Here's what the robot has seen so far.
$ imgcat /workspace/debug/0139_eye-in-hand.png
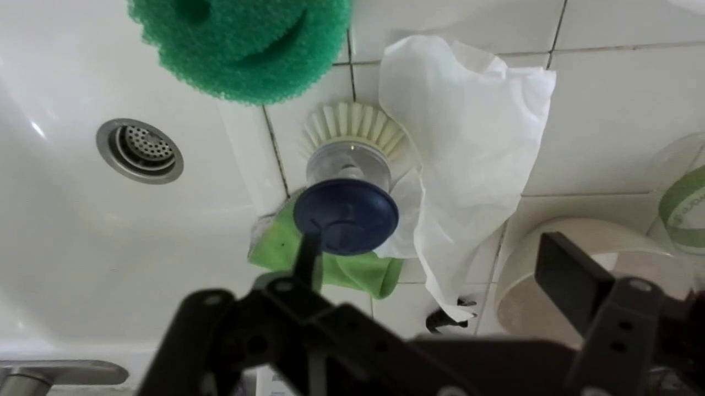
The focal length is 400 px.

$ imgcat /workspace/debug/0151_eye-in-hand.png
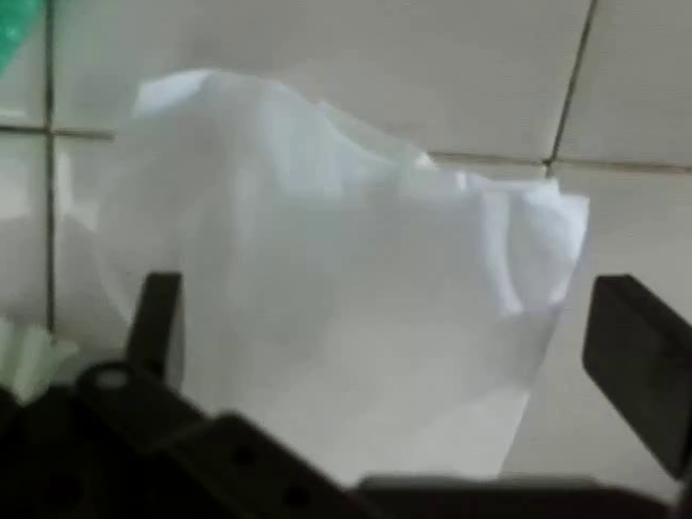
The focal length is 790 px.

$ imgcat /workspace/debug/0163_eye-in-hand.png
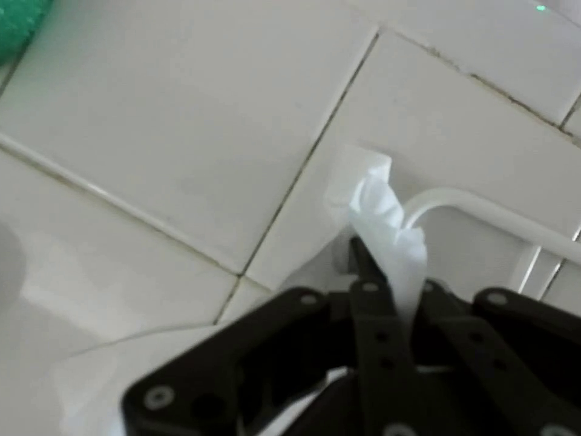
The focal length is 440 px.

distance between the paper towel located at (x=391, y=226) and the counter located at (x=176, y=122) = 0.09 meters
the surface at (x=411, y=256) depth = 0.14 meters
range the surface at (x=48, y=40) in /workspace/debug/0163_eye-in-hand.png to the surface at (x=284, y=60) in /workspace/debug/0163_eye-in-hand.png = 0.09 meters
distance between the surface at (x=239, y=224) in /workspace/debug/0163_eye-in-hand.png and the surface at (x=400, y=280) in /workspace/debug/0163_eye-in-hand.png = 0.07 meters
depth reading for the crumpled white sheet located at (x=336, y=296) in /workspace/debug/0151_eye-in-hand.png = 0.17 meters
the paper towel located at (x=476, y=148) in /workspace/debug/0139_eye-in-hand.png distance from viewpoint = 0.27 meters
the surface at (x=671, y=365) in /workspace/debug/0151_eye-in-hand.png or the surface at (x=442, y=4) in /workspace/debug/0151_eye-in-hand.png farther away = The surface at (x=442, y=4) in /workspace/debug/0151_eye-in-hand.png
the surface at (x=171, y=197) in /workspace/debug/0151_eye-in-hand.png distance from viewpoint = 0.17 meters
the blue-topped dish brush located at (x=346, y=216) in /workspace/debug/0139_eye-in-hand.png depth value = 0.22 meters
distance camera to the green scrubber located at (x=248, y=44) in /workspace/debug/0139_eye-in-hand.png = 0.19 meters
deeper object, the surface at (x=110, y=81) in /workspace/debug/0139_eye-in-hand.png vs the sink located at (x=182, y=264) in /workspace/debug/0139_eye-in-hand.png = The sink located at (x=182, y=264) in /workspace/debug/0139_eye-in-hand.png
